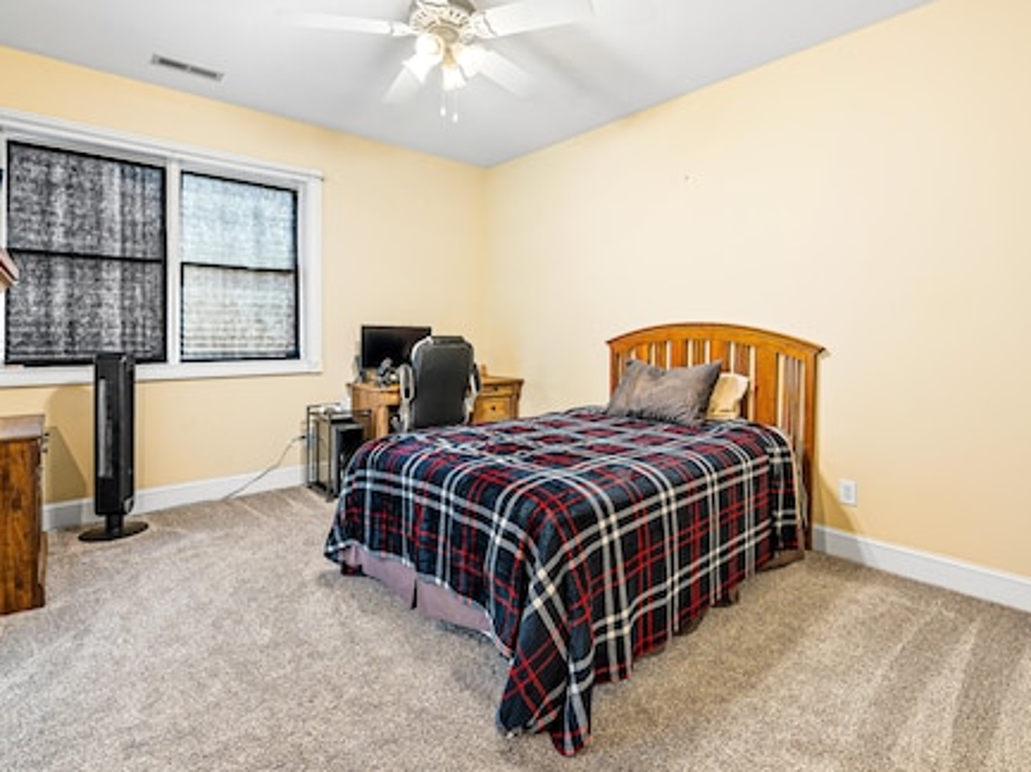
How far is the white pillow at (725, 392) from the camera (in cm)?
343.0
